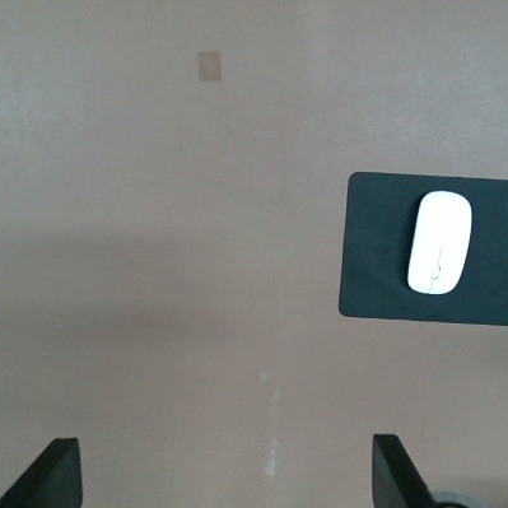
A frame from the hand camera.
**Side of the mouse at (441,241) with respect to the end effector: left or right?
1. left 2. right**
2. right

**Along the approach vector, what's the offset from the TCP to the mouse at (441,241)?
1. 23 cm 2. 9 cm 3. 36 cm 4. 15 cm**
3. 36 cm

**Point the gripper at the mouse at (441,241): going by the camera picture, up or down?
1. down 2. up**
2. up

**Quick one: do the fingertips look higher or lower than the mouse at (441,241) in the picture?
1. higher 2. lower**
2. lower

